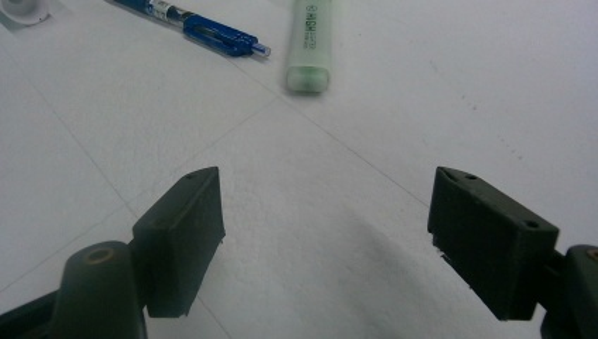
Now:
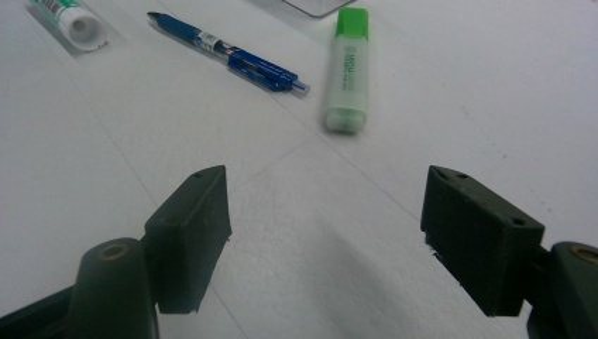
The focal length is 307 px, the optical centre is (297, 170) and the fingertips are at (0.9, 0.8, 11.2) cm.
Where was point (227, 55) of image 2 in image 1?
[182, 22]
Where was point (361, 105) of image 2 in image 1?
[324, 62]
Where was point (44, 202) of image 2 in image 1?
out of view
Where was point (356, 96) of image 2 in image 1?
[318, 54]
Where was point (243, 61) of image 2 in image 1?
[199, 27]
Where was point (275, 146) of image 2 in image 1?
[235, 111]
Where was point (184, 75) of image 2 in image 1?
[135, 45]
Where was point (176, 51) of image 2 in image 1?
[126, 21]
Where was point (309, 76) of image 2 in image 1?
[270, 40]
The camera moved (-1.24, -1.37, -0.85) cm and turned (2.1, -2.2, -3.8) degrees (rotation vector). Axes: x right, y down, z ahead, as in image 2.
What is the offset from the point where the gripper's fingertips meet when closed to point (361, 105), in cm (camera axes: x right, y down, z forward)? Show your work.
Same point in image 1: (324, 62)
Lens distortion: small
Corrected for the turn = (324, 62) rotated by (-2.1, 2.2, 3.8) degrees = (342, 76)
Disparity in y = 76 − 105 = -29 px
Pixels from centre = 76 − 170 = -94 px
Depth = (focal length × move down − pixels from centre × move ahead) ÷ disparity = (307 × (-1.37) − (-94) × (-0.85)) ÷ (-29) = (-420.59 − 79.9) ÷ (-29) = -500.49 ÷ (-29) = 17.3 cm
Right of the camera = (x − centre x) × depth ÷ focal length = (361 − 297) × 17.3 ÷ 307 = 3.6 cm
Down from the camera = (y − centre y) × depth ÷ focal length = (105 − 170) × 17.3 ÷ 307 = -3.7 cm
From the fingertips = (right, down, depth) − fingertips = (3.6, -3.7, 17.3) − (0.9, 0.8, 11.2) = (2.7, -4.5, 6.1) cm
Between the fingers? no
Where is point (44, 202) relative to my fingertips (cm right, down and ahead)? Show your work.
Same point in image 1: out of view, so can't triangulate
Estimated depth ≈ 15.4 cm
Right of the camera = (x − centre x) × depth ÷ focal length = (44 − 297) × 15.4 ÷ 307 = -12.7 cm
Down from the camera = (y − centre y) × depth ÷ focal length = (202 − 170) × 15.4 ÷ 307 = 1.6 cm
From the fingertips = (right, down, depth) − fingertips = (-12.7, 1.6, 15.4) − (0.9, 0.8, 11.2) = (-13.6, 0.8, 4.2) cm
Between the fingers? no
